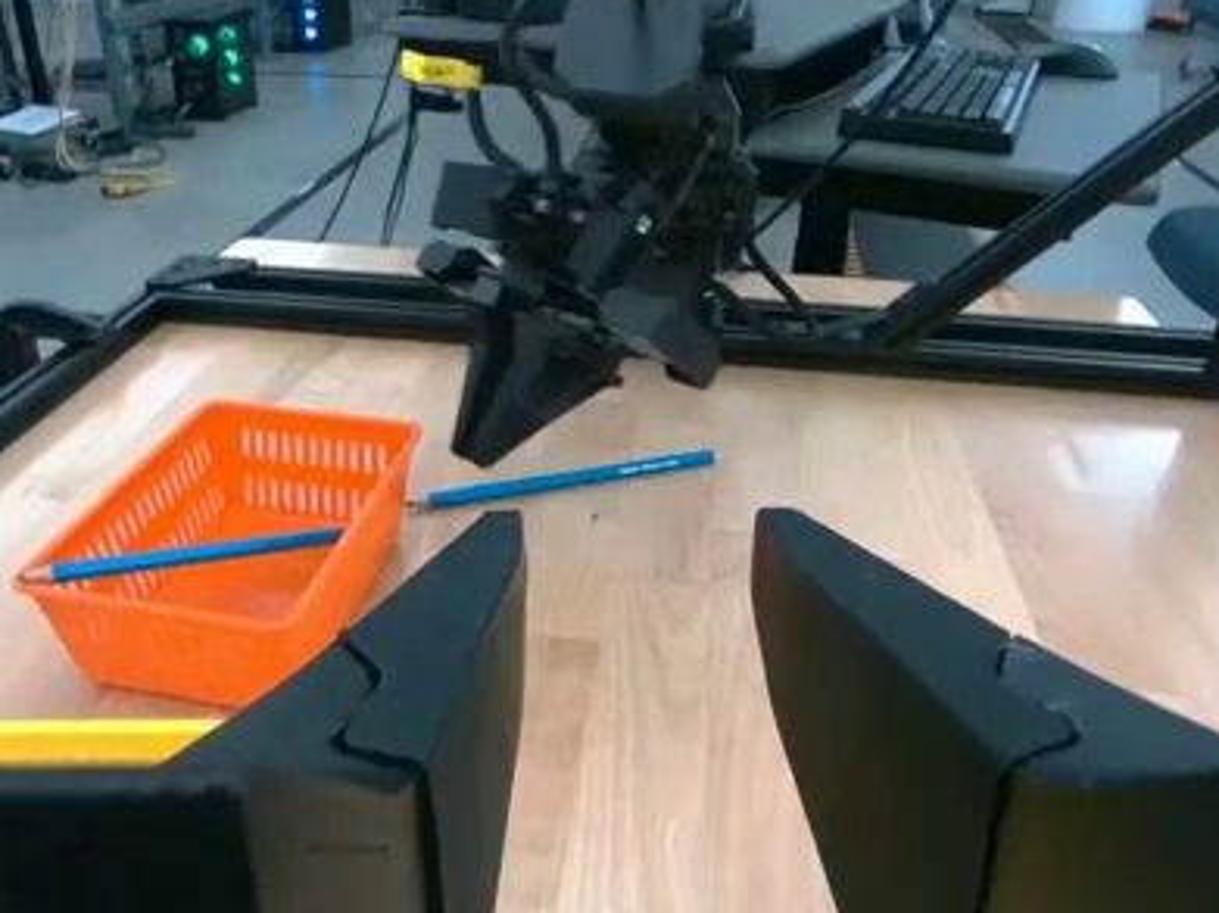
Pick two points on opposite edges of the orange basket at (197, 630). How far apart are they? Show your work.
Actual span ≈ 16.5 cm
Edge pixels: (95, 678), (382, 420)
Span in the image = √((382 - 95)² + (678 - 420)²) = 386 px
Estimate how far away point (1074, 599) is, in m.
0.46
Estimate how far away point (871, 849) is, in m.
0.08
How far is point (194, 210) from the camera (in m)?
3.55
